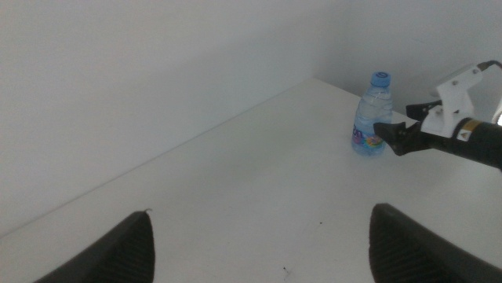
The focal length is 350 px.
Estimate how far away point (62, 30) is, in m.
0.512
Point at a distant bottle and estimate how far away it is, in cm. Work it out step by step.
Pixel: (372, 118)
Edge pixels: (356, 110), (391, 117)
Size in the image = √((391 - 356)² + (117 - 110)²) = 36 px
Real size ≈ 6.4 cm
Depth = focal length · real size / size in the image = 350 · 6.4 / 36 = 62.2 cm
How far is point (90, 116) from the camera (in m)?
0.610
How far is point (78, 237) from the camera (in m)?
0.598
